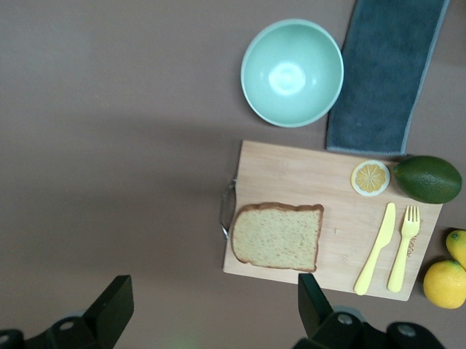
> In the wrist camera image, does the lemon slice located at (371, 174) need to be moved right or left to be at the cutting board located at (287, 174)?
left
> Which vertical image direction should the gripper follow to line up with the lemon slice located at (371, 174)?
up
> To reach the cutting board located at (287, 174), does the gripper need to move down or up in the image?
up
